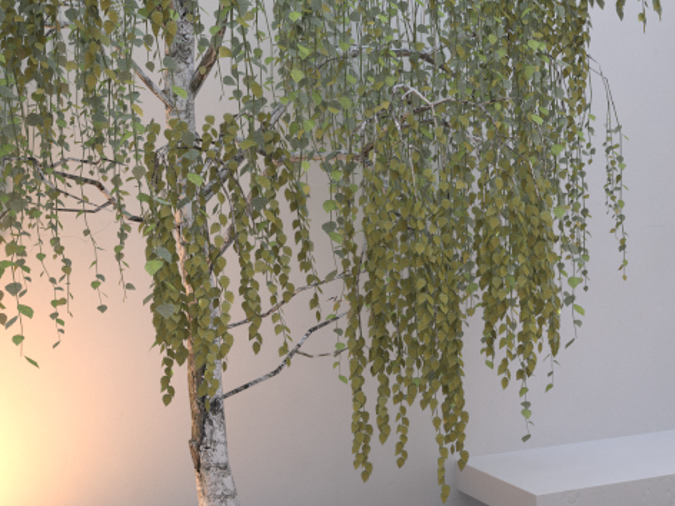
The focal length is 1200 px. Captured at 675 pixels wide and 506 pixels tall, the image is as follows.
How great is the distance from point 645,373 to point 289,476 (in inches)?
50.9

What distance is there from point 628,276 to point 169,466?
164cm

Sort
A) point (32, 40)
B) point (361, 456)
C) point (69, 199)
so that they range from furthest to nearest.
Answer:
point (69, 199) > point (361, 456) > point (32, 40)

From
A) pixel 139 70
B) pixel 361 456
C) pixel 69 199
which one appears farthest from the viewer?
pixel 69 199

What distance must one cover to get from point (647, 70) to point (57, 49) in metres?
2.31

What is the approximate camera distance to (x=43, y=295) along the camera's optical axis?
370 cm

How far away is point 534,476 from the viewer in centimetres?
359

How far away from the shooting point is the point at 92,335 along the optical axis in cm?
373

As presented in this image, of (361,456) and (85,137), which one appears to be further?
(85,137)

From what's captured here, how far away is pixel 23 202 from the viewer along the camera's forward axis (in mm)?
2477

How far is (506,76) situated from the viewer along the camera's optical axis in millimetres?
2864

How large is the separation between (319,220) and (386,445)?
0.75m

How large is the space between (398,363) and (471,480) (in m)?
1.55

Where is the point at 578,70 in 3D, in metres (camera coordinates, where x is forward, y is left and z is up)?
(2.91, -0.56, 0.44)

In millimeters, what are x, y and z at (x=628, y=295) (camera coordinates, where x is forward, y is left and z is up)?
(4152, -1000, -136)

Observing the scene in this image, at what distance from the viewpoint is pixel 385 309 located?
247 cm

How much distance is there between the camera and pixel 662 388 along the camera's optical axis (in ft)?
13.7

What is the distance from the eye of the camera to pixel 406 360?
242 centimetres

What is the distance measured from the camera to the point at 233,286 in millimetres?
3826

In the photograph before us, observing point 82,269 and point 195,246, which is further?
point 82,269

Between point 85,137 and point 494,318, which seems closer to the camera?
point 494,318

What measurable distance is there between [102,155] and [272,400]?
1.31m

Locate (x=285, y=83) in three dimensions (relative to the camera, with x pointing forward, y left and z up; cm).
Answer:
(260, 10, 34)
